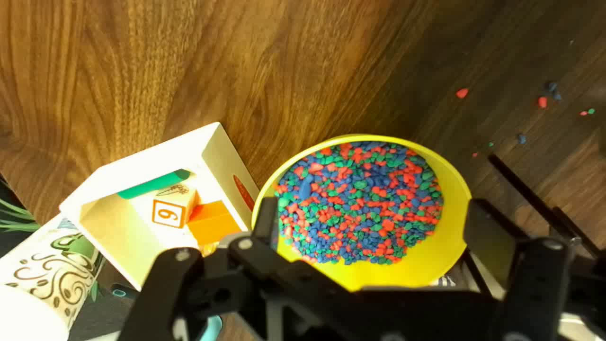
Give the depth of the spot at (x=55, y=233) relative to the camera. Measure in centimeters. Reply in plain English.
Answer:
From where the picture was taken, the spot at (x=55, y=233) is about 31.5 centimeters away.
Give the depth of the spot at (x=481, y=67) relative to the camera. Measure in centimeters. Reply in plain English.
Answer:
From where the picture was taken, the spot at (x=481, y=67) is about 27.4 centimeters away.
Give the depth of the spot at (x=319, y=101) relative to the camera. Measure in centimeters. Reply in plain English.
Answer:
From where the picture was taken, the spot at (x=319, y=101) is about 29.1 centimeters away.
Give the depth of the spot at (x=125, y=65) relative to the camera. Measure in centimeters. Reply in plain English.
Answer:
From where the picture was taken, the spot at (x=125, y=65) is about 28.0 centimeters away.
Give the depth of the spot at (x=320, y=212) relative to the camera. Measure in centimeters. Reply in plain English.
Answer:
From where the picture was taken, the spot at (x=320, y=212) is about 32.3 centimeters away.
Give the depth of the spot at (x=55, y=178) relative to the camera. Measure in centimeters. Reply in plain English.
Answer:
From where the picture was taken, the spot at (x=55, y=178) is about 34.0 centimeters away.
